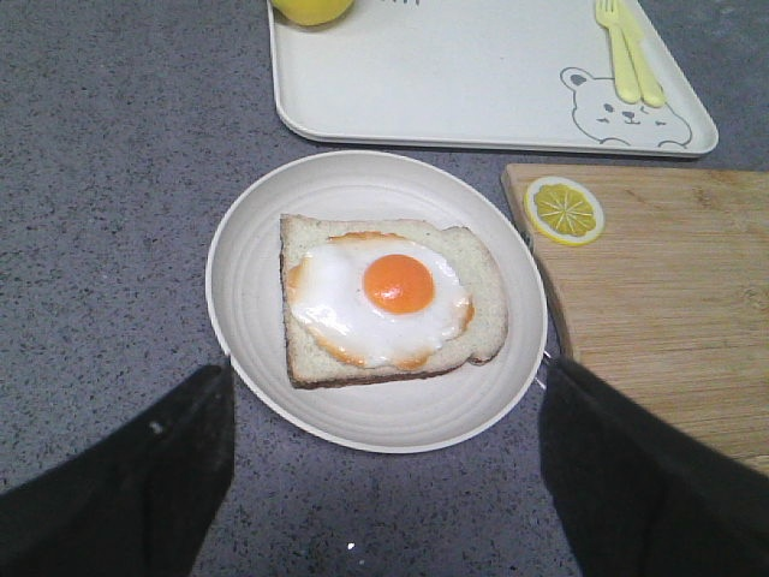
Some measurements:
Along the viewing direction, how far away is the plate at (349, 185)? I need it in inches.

I'd say 15.5 in.

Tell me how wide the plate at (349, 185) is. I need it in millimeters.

I'd say 194 mm.

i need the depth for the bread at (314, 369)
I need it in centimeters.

Roughly 30.8 cm.

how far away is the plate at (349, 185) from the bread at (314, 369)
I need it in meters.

That's roughly 0.137 m.

